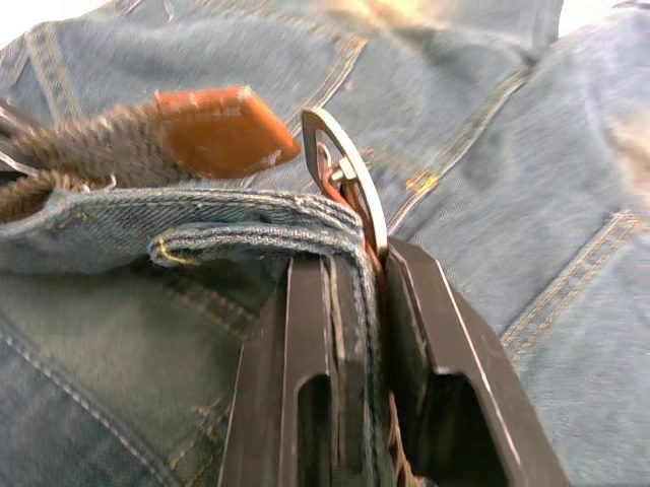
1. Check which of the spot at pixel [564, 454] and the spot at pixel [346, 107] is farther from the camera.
I think the spot at pixel [346, 107].
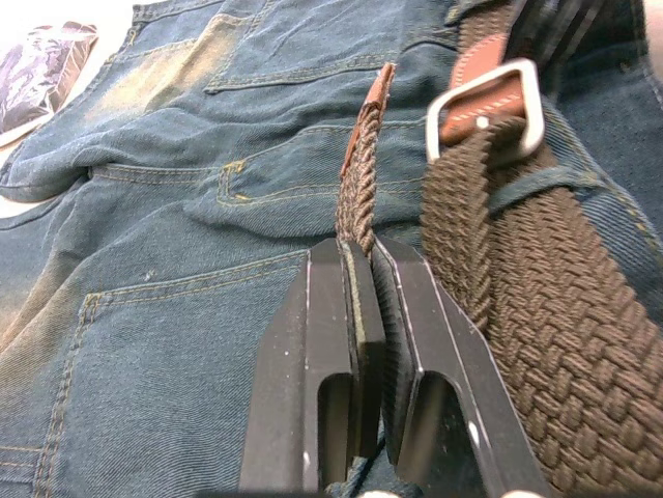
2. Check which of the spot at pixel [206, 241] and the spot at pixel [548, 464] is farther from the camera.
I think the spot at pixel [206, 241].
